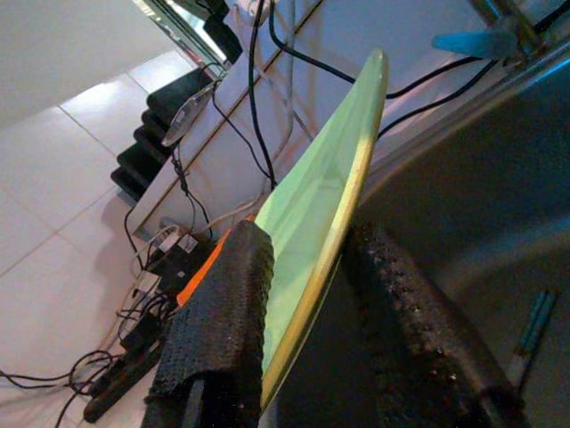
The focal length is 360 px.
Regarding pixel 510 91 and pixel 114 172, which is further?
pixel 114 172

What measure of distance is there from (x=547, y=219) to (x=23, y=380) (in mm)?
940

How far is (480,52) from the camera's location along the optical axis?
1.099 ft

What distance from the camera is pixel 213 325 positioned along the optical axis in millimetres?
63

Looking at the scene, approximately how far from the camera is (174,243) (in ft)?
2.608

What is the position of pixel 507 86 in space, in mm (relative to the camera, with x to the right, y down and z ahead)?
(220, -119, 347)

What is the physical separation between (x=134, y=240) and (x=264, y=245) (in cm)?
95.5

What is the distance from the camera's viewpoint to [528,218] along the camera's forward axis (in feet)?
1.290

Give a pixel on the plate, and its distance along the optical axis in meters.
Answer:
(343,196), 0.092 meters

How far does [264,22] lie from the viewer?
45.8cm

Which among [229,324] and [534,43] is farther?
[534,43]

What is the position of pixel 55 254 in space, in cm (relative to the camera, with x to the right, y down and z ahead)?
(-54.8, 11.3, 83.8)

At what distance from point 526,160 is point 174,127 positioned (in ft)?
1.621

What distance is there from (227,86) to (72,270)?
622 millimetres

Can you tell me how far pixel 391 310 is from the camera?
0.222ft

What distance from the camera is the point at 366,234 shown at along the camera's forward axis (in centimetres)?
8.6

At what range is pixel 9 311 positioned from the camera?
0.745m

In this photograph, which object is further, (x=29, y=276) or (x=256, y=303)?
(x=29, y=276)
